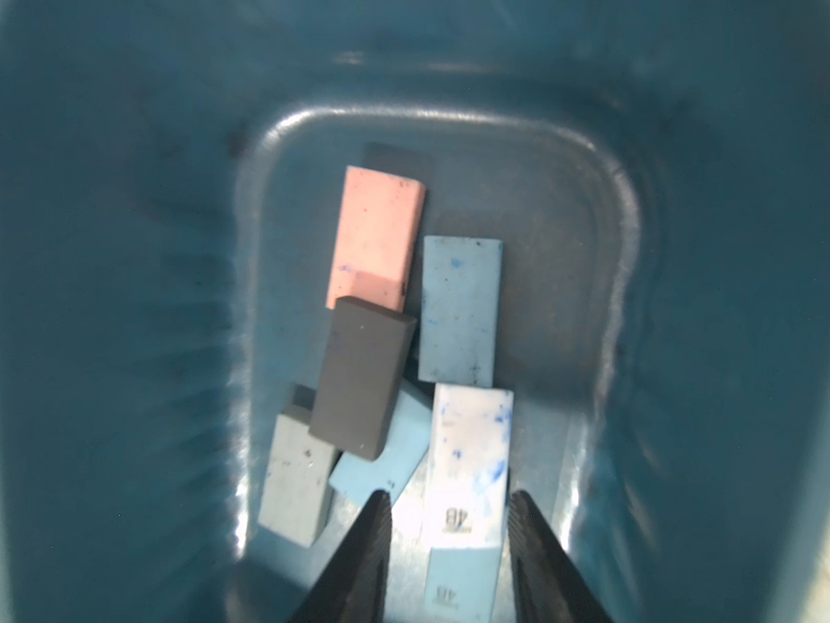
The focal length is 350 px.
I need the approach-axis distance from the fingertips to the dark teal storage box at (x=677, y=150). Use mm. The dark teal storage box at (x=677, y=150): 24 millimeters.
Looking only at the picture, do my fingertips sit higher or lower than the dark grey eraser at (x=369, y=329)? In the picture, the fingertips appear lower than the dark grey eraser at (x=369, y=329).
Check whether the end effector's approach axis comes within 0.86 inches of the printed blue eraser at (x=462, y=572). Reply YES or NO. NO
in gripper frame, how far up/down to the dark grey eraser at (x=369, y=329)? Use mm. The gripper's vertical error to the dark grey eraser at (x=369, y=329), expressed in its own frame, is 36 millimeters up.
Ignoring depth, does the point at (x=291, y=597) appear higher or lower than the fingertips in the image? In the image, the point at (x=291, y=597) appears lower than the fingertips.
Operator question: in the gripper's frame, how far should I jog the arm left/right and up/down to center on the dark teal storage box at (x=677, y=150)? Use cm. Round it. The gripper should go 5 centimeters to the right and 8 centimeters up.
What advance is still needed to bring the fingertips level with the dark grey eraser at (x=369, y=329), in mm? 30 millimeters or so.
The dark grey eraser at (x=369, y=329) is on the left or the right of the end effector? Left.
